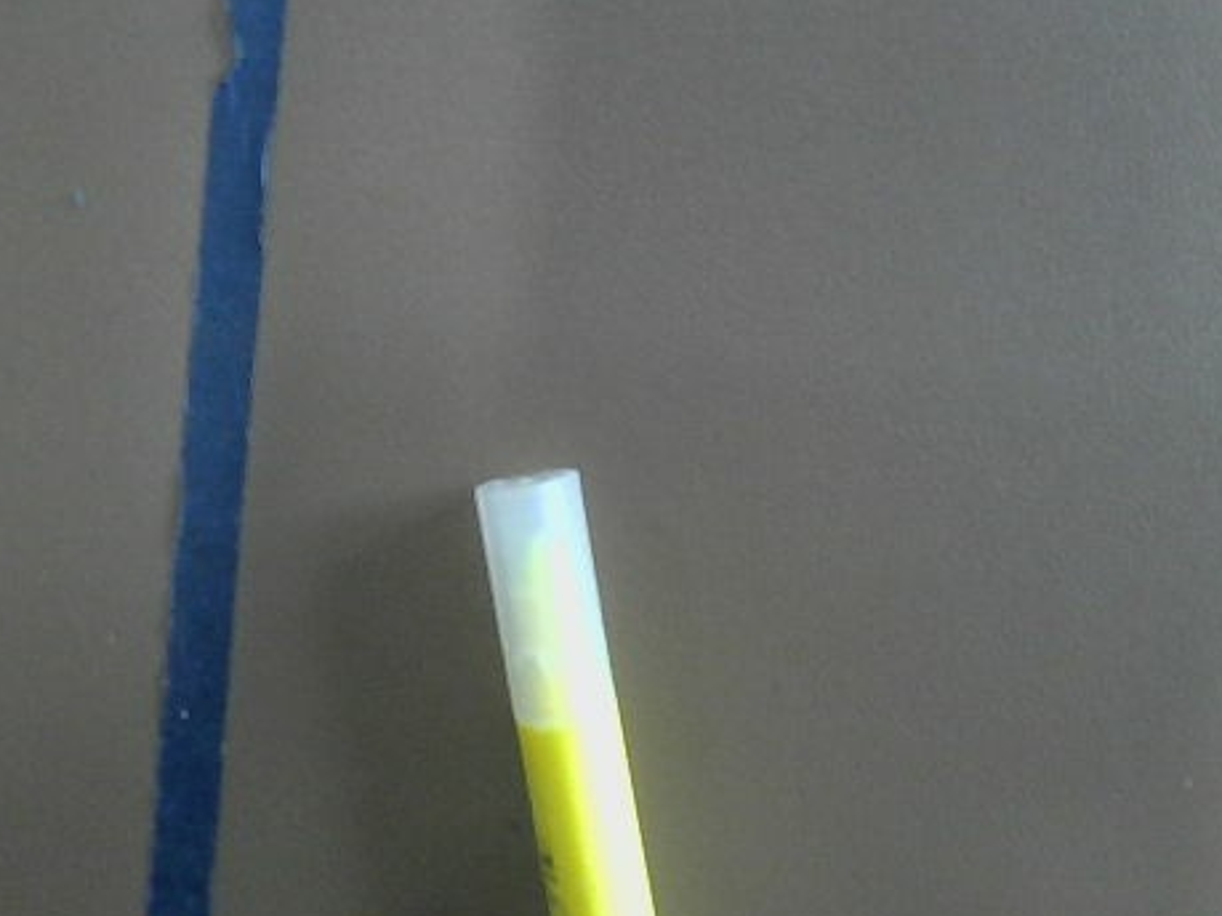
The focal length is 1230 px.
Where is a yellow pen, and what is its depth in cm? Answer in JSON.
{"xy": [557, 784], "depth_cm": 17.8}
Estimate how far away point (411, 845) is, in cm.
19.2
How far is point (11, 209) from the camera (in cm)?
18.7
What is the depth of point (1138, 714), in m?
0.194
